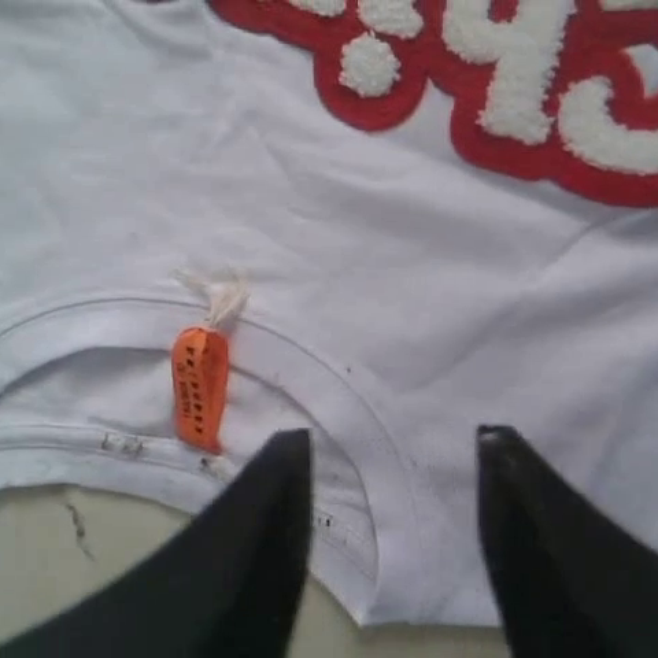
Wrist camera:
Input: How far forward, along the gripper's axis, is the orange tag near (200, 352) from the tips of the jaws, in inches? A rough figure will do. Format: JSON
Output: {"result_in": 4}
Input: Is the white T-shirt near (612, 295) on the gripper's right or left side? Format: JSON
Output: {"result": "right"}
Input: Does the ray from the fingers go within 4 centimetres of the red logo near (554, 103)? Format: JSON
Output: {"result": false}
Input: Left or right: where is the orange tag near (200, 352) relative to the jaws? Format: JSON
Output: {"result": "left"}
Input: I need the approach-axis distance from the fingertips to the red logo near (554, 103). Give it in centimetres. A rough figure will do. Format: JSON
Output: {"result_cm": 13}
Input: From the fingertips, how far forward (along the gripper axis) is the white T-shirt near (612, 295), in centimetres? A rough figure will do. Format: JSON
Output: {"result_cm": 12}
